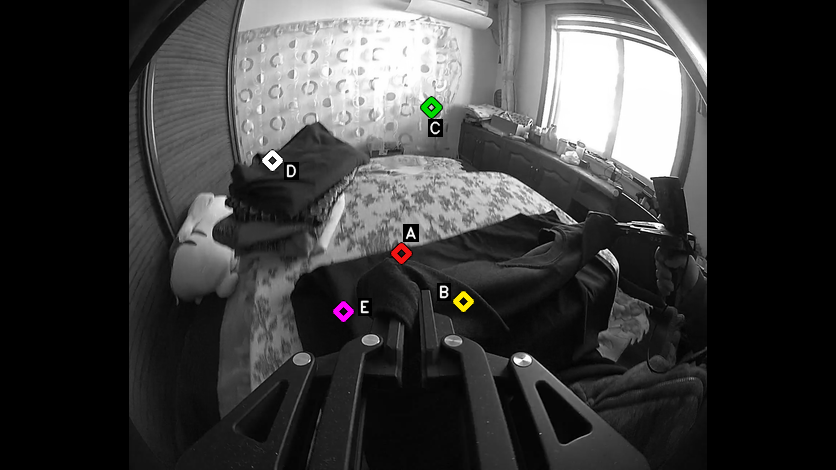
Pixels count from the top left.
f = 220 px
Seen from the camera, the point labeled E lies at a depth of 7.8 inches.
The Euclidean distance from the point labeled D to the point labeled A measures 10.4 inches.
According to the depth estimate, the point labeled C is 75.4 inches from the camera.
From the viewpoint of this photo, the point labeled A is 11.7 inches away.
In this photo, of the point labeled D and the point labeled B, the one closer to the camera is the point labeled B.
